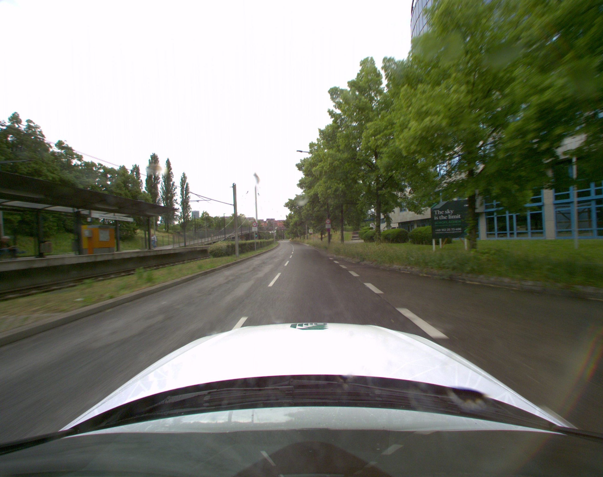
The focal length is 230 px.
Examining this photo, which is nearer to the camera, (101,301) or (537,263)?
(101,301)

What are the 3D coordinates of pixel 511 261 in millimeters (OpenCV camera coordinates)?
(6800, 788, 7455)

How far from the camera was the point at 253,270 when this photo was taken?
11677 millimetres

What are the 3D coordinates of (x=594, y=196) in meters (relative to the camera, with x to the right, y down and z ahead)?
(22.83, -3.14, 17.86)

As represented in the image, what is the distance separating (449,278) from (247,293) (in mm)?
7457

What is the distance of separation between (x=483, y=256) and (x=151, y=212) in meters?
21.8

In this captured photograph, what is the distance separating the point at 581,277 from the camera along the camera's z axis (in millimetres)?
6014

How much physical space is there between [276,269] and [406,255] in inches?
263

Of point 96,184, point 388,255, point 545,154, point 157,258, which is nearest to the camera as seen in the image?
point 545,154

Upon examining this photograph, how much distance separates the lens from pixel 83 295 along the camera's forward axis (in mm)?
5971

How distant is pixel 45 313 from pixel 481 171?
40.6 ft

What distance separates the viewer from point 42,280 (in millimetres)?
9813

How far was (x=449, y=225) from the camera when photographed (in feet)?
59.8

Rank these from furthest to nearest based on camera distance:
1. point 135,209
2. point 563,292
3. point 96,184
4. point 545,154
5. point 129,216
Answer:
point 96,184, point 129,216, point 135,209, point 563,292, point 545,154

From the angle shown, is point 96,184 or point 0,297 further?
point 96,184

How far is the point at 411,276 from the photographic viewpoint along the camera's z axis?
9.17 metres

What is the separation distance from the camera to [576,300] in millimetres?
5427

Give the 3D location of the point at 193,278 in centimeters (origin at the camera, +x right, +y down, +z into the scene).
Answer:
(-447, 161, 900)

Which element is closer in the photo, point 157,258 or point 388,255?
point 388,255

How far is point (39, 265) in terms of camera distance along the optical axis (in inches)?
359

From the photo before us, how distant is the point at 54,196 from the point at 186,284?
9.51 m

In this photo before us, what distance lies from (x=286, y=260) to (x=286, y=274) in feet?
24.1

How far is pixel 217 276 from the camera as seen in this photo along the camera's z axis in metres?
9.83
